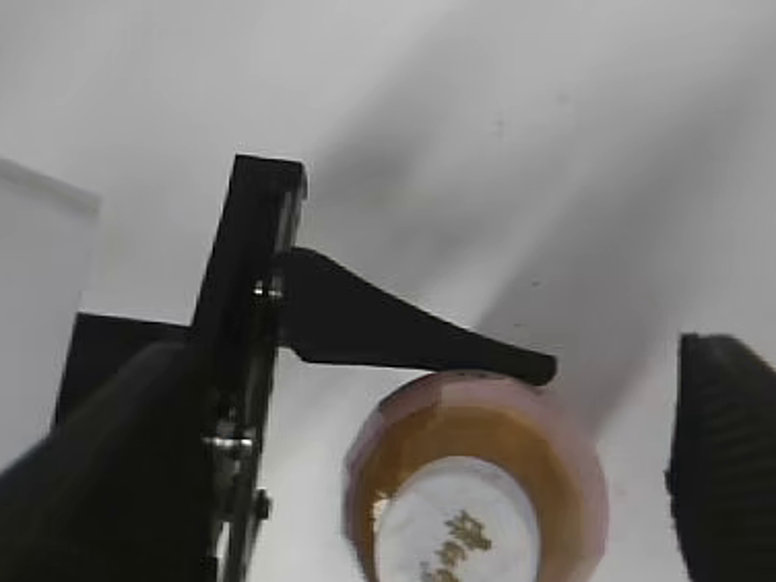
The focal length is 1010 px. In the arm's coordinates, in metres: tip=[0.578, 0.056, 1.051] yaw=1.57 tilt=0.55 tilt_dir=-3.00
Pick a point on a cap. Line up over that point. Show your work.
Cap: pixel (457, 543)
Going straight down, the gripper lands at: (477, 367)
Offset right in the picture: about -0.002 m
Offset up in the picture: about -0.028 m
Picture right, in the arm's axes = (cos(yaw), sin(yaw)) = (cos(1.57), sin(1.57)) = (0.001, 1.000)
Picture up, in the arm's axes = (-sin(yaw), cos(yaw)) = (-1.000, 0.001)
Move = offset right * picture right + offset up * picture up = -0.002 * (0.001, 1.000) + (-0.028) * (-1.000, 0.001) = (0.028, -0.002) m
Target = tip + move = (0.578, 0.056) + (0.028, -0.002) = (0.606, 0.054) m
Length of the move = sqrt(0.028^2 + (-0.002)^2) = 0.028 m
Lined up to begin with (within 0.02 m)? 0.028 >= 0.02, so no
